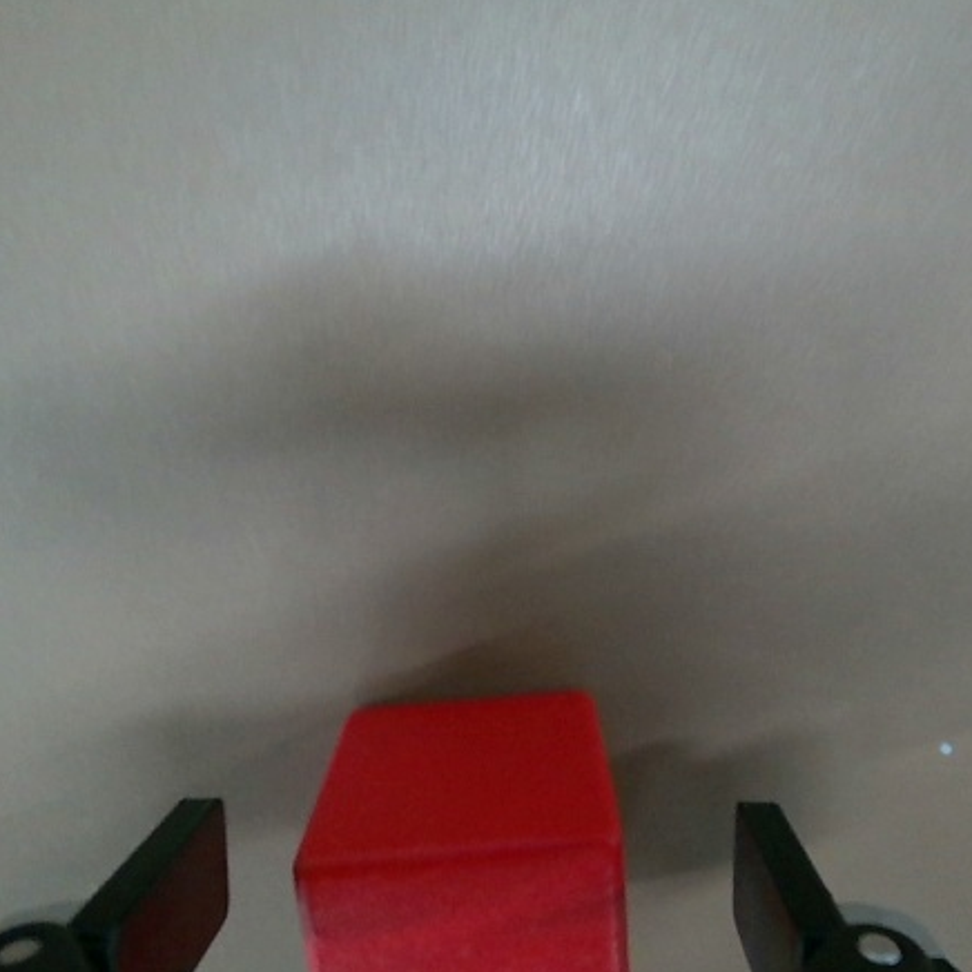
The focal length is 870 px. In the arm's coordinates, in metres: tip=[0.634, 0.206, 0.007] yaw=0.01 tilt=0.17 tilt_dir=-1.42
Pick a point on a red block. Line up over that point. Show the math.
Red block: at (460, 854)
Where the gripper would land: (483, 822)
Offset right in the image ≈ -0.001 m
Offset up in the image ≈ 0.020 m, after correcting for the viewing angle (in raw pixels, the point is below the landing spot)
Image right, in the arm's axes = (cos(yaw), sin(yaw)) = (cos(0.01), sin(0.01)) = (1.000, 0.010)
Image up, in the arm's axes = (-sin(yaw), cos(yaw)) = (-0.010, 1.000)
Move = offset right · image right + offset up · image up = -0.001 · (1.000, 0.010) + 0.020 · (-0.010, 1.000) = (-0.001, 0.020) m
Goal = tip + move = (0.634, 0.206) + (-0.001, 0.020) = (0.633, 0.226) m
Distance to move = √((-0.001)² + 0.020²) = 0.02002 m
Already lined up (within 0.02 m)? 0.02002 ≥ 0.02, so no
